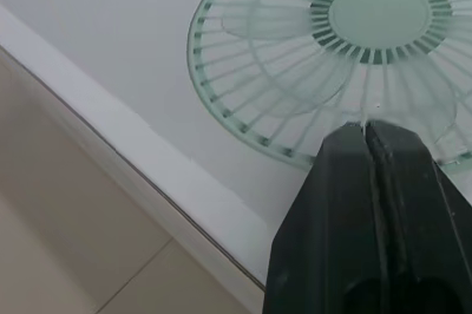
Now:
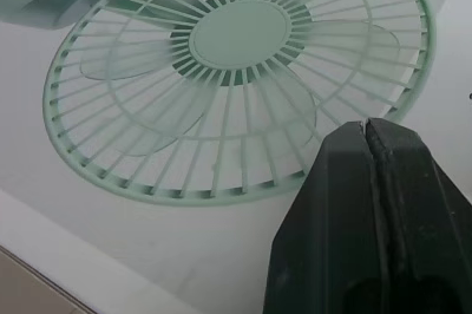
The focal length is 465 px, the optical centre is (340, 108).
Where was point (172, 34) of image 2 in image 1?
[312, 4]
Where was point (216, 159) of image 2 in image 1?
hidden
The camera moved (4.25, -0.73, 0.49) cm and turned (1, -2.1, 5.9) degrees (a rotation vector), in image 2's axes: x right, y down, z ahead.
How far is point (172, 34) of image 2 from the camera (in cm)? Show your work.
Same point in image 1: (312, 4)
Lens distortion: small
Corrected for the turn = (312, 4) rotated by (-1, 2.1, -5.9) degrees = (319, 15)
Disparity in x = 319 - 172 = 147 px
Pixels from centre = 319 - 340 = -21 px
Depth = (focal length × move right - pixels from centre × move ahead) / disparity = (465 × 4.25 - (-21) × 0.49) / 147 = (1976.25 - (-10.29)) / 147 = 1986.54 / 147 = 13.5 cm
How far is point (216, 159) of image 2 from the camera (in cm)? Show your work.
Same point in image 1: hidden, so can't triangulate
Depth ≈ 10.6 cm
